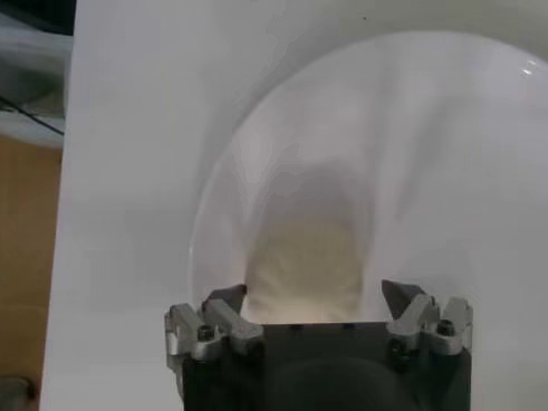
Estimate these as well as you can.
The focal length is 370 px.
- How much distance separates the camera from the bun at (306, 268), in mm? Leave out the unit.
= 269
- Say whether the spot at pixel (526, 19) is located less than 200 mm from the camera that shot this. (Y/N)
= N
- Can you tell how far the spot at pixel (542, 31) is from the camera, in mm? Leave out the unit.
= 256
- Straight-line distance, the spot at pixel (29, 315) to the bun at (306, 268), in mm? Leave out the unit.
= 1099
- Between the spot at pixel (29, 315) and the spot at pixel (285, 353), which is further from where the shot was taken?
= spot at pixel (29, 315)
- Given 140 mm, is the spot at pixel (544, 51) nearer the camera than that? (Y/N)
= N
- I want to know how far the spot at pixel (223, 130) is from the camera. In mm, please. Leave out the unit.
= 267
